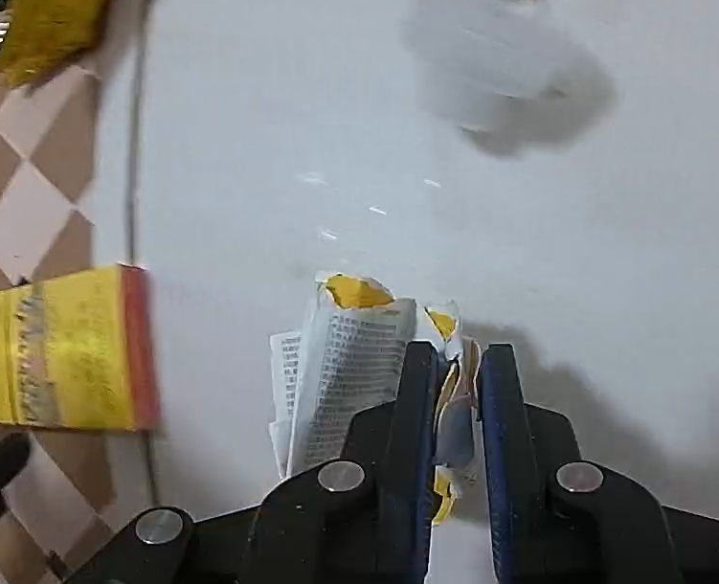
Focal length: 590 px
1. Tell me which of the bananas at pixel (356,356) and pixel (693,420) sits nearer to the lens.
I don't see the bananas anywhere in the frame.
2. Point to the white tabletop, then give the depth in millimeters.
(291,133), 179 mm
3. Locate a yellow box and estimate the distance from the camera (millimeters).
(71,348), 198 mm
